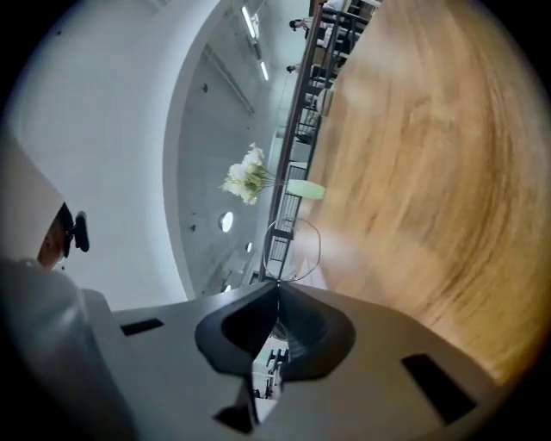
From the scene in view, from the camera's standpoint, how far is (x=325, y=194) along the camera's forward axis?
410 mm

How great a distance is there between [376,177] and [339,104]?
45.7 cm

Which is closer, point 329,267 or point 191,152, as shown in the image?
point 329,267

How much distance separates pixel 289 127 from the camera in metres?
0.871

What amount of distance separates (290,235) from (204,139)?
377.9 cm

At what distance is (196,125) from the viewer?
8.572ft

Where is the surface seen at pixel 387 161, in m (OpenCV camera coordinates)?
(0.154, -0.082, 0.141)

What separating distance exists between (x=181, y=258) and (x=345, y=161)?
7.073 ft

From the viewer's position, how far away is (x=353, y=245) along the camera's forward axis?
0.200 meters

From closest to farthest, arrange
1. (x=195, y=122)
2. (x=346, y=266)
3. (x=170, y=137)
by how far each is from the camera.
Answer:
(x=346, y=266), (x=170, y=137), (x=195, y=122)

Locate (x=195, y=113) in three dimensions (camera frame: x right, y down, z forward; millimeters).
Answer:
(-2050, -2660, 2376)

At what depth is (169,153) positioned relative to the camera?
3.361 feet

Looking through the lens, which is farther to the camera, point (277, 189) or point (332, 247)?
point (277, 189)

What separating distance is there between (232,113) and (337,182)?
17.477 ft

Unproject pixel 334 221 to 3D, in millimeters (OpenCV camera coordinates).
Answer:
(137, 4, 300)

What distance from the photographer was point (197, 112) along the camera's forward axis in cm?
243.5

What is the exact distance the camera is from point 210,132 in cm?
318.7

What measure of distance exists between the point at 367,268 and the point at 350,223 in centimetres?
9.5

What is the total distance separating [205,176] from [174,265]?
9.960 feet

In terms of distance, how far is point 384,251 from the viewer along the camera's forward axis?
12.8 cm

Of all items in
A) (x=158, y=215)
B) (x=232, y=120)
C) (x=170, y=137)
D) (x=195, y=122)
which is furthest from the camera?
(x=232, y=120)

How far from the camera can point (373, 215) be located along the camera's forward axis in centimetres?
16.4
